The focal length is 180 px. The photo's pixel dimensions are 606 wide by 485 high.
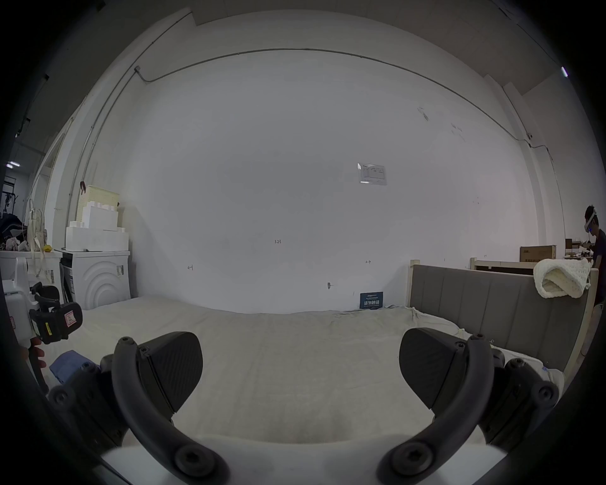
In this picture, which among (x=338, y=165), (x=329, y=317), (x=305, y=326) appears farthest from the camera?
(x=338, y=165)

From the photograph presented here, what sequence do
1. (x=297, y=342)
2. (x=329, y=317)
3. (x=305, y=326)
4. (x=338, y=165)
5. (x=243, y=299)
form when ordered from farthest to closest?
(x=338, y=165)
(x=243, y=299)
(x=329, y=317)
(x=305, y=326)
(x=297, y=342)

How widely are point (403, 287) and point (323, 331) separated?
751 millimetres

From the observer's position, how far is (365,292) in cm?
116.0

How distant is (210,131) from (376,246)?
1.57 m

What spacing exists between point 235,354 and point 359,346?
49.2cm

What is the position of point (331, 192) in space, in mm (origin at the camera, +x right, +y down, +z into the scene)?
(189, -342, 1180)

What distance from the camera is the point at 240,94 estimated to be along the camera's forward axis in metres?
1.18

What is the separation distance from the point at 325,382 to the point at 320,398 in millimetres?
73

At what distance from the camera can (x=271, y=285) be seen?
1.13 m

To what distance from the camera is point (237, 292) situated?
111.9 centimetres

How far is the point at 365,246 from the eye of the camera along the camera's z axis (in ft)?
3.85

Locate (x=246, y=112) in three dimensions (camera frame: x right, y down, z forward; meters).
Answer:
(-0.469, -1.073, 1.177)

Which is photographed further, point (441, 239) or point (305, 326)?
point (441, 239)

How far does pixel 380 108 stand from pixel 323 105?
537 millimetres

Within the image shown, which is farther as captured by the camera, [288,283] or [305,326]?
[288,283]

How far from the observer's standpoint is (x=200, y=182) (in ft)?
3.76

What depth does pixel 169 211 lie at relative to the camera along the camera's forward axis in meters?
1.13

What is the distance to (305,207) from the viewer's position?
1169mm

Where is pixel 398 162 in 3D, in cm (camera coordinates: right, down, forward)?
(75.9, -64.4, 121.4)

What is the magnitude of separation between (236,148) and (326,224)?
0.88 metres

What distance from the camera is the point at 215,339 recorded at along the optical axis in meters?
0.65
